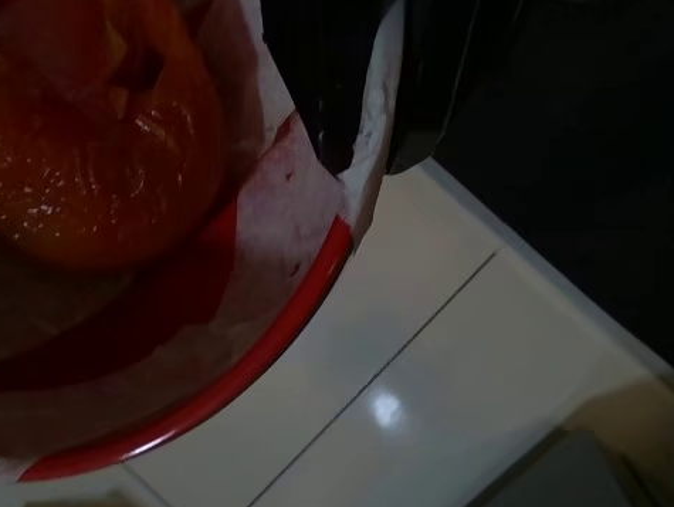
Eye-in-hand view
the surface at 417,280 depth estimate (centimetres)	70.2
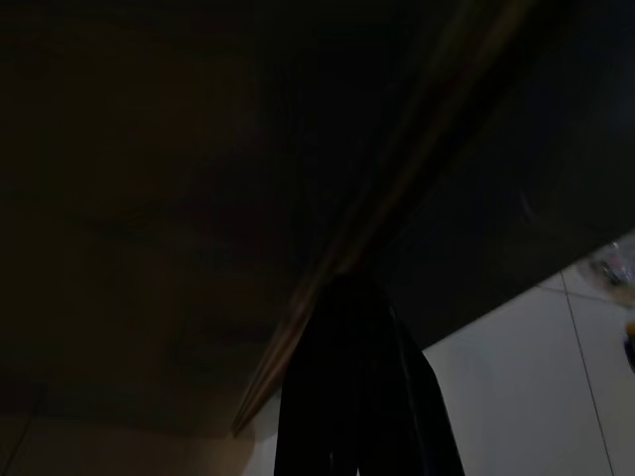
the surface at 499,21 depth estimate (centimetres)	10.7
